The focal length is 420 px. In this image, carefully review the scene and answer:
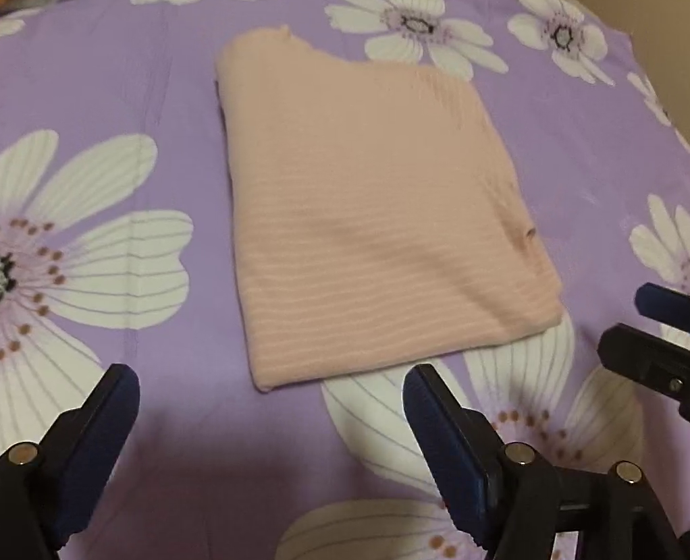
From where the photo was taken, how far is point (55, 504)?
55mm

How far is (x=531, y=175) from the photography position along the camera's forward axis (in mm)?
323

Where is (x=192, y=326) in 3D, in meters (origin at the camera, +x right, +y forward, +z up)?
(-0.071, 0.186, -0.022)

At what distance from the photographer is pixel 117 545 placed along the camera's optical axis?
125 millimetres

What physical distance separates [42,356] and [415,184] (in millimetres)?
218

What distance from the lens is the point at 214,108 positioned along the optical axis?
276 millimetres

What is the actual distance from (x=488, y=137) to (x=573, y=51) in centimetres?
52.1

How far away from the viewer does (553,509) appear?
63 millimetres

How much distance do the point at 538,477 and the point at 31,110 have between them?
1.207ft

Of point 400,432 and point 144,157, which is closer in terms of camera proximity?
point 400,432

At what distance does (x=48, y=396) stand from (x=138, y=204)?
0.120m

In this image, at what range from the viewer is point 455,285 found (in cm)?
21.2

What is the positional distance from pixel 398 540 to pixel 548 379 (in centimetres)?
12.6

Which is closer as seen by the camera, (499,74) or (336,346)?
(336,346)

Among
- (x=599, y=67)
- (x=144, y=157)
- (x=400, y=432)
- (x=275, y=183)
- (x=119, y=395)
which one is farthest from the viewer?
(x=599, y=67)

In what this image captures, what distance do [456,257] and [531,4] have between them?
1.930ft

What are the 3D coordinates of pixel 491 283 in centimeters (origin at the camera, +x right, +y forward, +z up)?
(8.0, 21.8, -0.2)

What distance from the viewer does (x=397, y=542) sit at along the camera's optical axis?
0.511 ft

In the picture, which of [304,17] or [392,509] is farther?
[304,17]

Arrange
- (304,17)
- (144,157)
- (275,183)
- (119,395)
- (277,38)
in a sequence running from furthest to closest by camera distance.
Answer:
(304,17) → (277,38) → (144,157) → (275,183) → (119,395)

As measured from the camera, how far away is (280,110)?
227mm

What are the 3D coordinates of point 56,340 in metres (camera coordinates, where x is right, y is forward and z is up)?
(-0.134, 0.161, -0.031)

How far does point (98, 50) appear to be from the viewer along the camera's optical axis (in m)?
0.294
